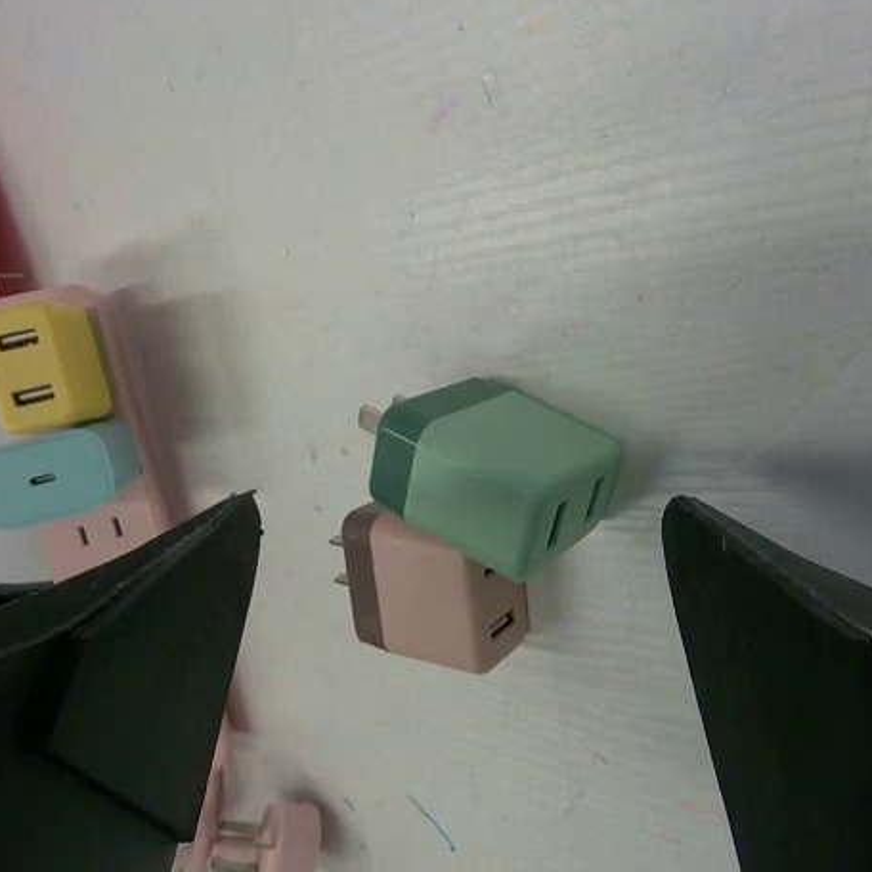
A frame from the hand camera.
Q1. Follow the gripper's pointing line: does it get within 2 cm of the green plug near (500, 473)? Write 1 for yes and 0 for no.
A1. 1

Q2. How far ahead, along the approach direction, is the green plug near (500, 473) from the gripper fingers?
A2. 0.4 in

